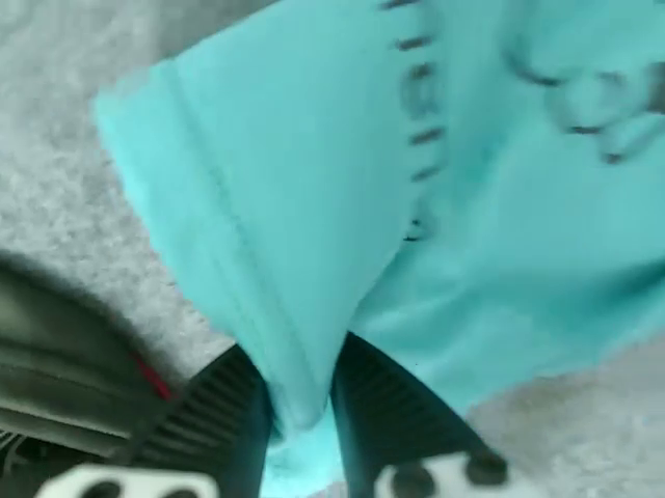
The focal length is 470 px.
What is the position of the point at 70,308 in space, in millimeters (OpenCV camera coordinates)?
(-87, 20, 158)

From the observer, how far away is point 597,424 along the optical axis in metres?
0.22

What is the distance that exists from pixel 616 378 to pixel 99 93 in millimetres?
223

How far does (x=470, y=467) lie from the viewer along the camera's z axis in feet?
0.24

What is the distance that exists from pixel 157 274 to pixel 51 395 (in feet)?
0.16

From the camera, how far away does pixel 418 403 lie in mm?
94

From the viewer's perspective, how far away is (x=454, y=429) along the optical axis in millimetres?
86

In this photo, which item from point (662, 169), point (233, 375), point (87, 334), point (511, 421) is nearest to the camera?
point (233, 375)

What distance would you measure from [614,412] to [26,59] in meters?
0.26

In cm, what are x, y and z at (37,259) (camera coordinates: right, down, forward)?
(-9.6, 0.3, 15.5)

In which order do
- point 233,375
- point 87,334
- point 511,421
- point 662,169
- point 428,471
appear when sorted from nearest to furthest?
point 428,471
point 233,375
point 662,169
point 87,334
point 511,421

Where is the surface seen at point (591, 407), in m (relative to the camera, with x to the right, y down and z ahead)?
(0.117, 0.070, 0.210)

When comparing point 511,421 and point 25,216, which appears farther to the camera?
point 511,421

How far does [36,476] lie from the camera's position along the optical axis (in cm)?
14.2

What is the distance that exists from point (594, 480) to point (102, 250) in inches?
10.01

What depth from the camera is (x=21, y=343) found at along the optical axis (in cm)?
14.4

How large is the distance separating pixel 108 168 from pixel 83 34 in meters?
0.04

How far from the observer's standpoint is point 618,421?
216 mm

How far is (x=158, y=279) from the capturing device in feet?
0.53

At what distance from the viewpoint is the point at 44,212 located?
0.480ft

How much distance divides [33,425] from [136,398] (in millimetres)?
33

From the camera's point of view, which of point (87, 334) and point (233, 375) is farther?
point (87, 334)
